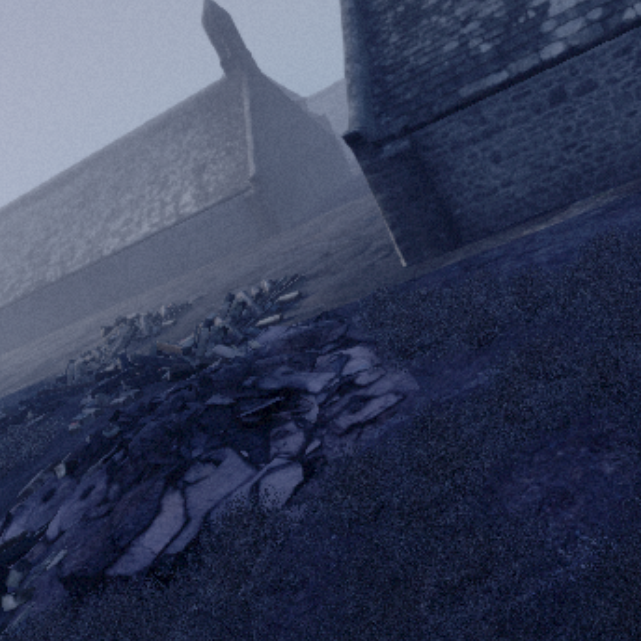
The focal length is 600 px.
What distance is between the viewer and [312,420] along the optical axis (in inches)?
335

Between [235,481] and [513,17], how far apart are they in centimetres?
1066

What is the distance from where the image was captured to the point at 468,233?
13291mm

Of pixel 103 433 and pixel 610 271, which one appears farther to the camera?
pixel 103 433

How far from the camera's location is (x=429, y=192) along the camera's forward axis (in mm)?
12848

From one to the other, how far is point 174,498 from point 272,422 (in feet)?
5.81

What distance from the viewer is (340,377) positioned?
30.5 feet

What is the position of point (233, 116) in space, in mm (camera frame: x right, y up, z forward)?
(-4803, 11796, 34958)

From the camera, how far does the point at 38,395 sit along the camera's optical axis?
61.2ft

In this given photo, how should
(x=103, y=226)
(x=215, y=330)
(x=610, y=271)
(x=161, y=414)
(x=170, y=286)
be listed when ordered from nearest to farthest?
(x=610, y=271)
(x=161, y=414)
(x=215, y=330)
(x=170, y=286)
(x=103, y=226)

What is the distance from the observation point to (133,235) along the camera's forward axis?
36.4 metres

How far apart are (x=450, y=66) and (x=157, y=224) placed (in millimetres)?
25923

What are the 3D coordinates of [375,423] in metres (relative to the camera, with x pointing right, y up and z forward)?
(0.74, -1.31, 7.59)

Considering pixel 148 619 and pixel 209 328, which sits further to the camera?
pixel 209 328

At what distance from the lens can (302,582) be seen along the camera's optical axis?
5592 millimetres

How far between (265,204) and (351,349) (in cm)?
2312

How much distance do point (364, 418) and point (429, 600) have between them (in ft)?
12.3

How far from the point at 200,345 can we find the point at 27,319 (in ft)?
104

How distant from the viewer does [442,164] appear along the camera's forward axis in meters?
12.8

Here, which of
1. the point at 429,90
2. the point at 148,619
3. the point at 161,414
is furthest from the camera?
the point at 429,90

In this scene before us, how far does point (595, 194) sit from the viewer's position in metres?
11.8

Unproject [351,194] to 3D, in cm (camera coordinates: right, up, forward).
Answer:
(189, 714, 3361)

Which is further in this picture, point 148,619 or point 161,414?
point 161,414
